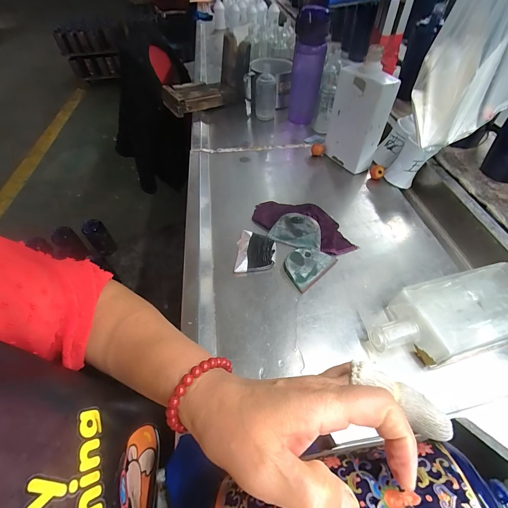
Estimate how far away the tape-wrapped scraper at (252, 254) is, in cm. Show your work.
Opposite edges: (245, 230), (245, 273)
True size ≈ 6.8 cm
Apparent size = 273 − 230 = 43 px
Focal length ≈ 270 px
Depth = focal length × true size ÷ apparent size = 270 × 6.8 ÷ 43 = 42.7 cm
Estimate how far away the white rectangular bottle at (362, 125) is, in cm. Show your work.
Opposite edges: (376, 62), (343, 168)
True size ≈ 22.1 cm
Apparent size = √((376 − 343)² + (168 − 62)²) = 111 px
Depth = focal length × true size ÷ apparent size = 270 × 22.1 ÷ 111 = 53.8 cm
